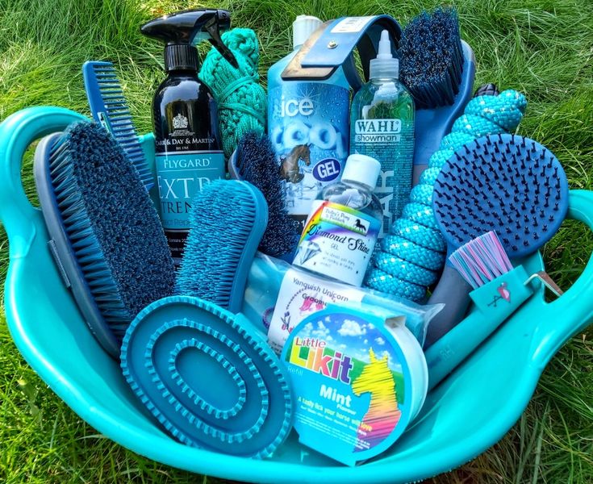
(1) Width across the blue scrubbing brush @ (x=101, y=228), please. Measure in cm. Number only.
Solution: 9.6
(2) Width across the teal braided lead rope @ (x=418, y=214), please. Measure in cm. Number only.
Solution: 6.0
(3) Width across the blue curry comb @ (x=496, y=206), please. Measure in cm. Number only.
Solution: 11.1
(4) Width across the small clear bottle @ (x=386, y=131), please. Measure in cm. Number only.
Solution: 6.3
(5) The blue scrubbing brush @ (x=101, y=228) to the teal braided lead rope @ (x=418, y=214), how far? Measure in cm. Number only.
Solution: 29.2
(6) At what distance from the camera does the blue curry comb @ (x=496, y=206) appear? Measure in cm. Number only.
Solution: 74.1
